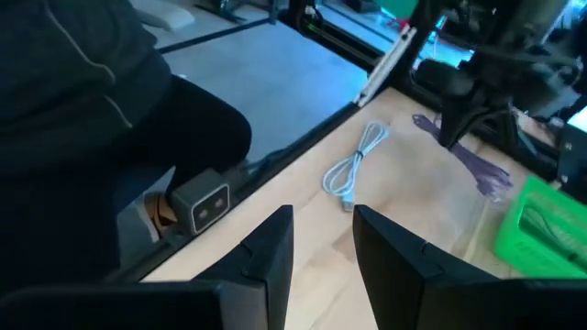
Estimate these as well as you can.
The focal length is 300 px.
### Between the spot at pixel (x=478, y=105) and the spot at pixel (x=204, y=55), which is at greater depth?
The spot at pixel (x=204, y=55)

### i need the depth for the spot at pixel (x=287, y=150)
(Unit: centimetres)
39 cm

### Distance of the spot at pixel (x=287, y=150) relative to the spot at pixel (x=478, y=105)? (Unit: centimetres)
24 cm

### What's the depth of the spot at pixel (x=304, y=298) in this frame? (Unit: centimetres)
27 cm

### Taking 300 cm as the threshold, is the spot at pixel (x=284, y=115) beyond it from the camera? Return a boolean.
False

